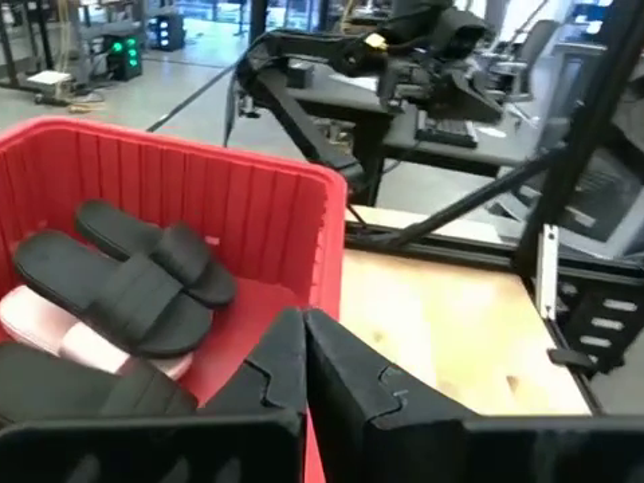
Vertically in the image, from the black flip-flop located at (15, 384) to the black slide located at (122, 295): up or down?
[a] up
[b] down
a

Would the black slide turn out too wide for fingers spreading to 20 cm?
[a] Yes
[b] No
b

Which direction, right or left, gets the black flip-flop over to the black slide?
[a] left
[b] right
b

